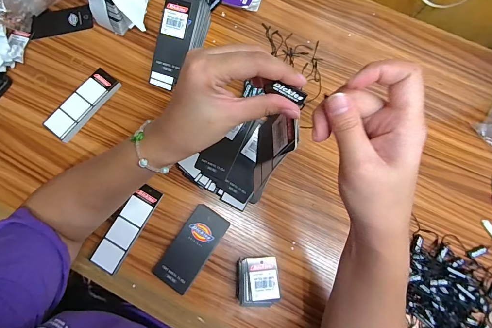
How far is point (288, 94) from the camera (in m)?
0.20
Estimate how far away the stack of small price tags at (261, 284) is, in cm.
36.9
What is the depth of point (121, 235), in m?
0.38
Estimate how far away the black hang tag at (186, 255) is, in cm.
38.7
